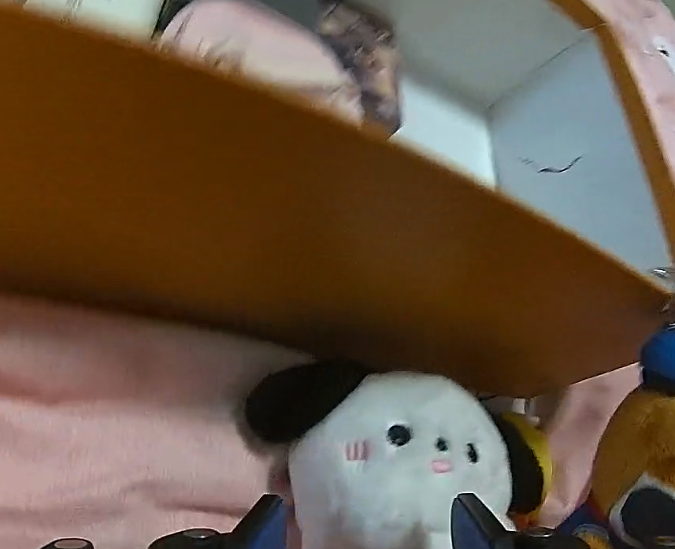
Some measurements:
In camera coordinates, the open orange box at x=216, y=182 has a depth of 13.0cm.
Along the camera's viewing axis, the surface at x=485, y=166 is 36.5cm out.
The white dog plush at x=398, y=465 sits 17.4cm from the camera.
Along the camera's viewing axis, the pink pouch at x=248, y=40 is 20.8cm out.
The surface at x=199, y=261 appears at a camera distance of 16.2cm.
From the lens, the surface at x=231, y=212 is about 14.1cm away.
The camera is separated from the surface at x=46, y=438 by 15.7cm.
